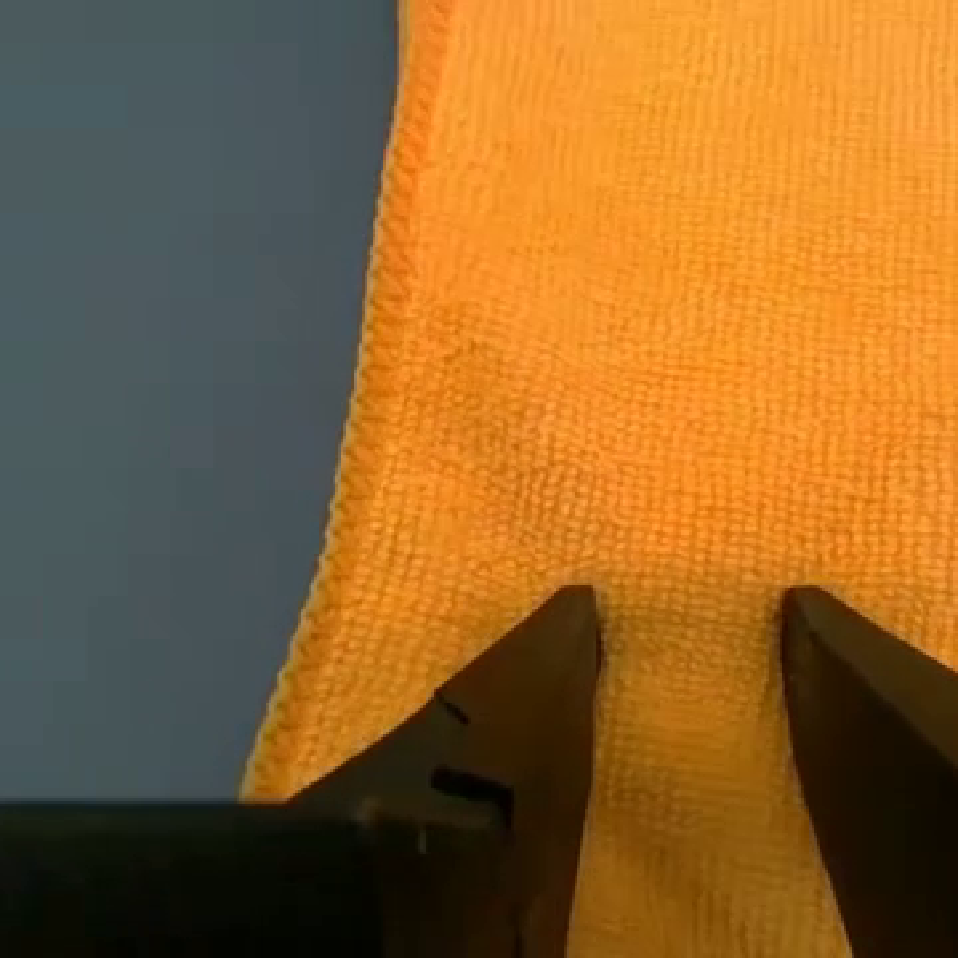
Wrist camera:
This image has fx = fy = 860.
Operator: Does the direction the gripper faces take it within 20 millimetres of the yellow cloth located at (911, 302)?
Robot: No
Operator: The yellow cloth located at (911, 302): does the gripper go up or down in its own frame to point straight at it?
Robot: Up
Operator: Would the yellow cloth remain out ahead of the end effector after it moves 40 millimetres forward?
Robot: No
